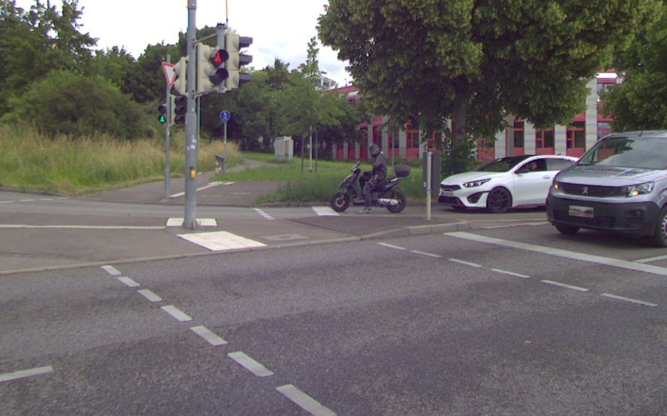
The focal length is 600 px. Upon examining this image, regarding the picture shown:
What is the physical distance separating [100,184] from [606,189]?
1572 centimetres

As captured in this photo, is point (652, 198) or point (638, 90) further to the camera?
point (638, 90)

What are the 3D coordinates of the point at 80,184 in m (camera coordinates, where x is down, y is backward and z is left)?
(-0.72, -19.23, 8.33)

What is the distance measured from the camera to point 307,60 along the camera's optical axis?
27729 millimetres

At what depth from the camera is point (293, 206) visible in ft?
52.0

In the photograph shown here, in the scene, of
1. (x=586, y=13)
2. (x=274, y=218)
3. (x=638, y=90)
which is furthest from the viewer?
(x=638, y=90)

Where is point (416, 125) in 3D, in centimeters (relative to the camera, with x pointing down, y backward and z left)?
(-300, -2278, -306)

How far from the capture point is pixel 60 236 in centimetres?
880

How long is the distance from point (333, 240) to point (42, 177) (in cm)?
1439

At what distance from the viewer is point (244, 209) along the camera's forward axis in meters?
14.1

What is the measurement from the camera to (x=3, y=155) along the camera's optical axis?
842 inches

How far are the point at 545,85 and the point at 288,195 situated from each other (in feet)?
29.1

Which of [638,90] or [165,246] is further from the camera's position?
[638,90]

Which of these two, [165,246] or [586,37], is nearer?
[165,246]

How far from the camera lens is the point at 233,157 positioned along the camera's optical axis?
35536mm

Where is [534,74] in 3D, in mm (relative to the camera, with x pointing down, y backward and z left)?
(-3782, -17900, -5846)

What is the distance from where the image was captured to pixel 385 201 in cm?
1481

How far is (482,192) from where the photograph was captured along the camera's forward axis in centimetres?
1456

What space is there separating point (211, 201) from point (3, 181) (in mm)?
7392

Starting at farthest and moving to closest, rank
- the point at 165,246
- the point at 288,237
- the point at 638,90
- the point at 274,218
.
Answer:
the point at 638,90 > the point at 274,218 > the point at 288,237 > the point at 165,246

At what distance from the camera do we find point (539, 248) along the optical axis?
29.3 feet

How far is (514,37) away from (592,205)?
31.5 ft

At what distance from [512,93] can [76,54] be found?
991 inches
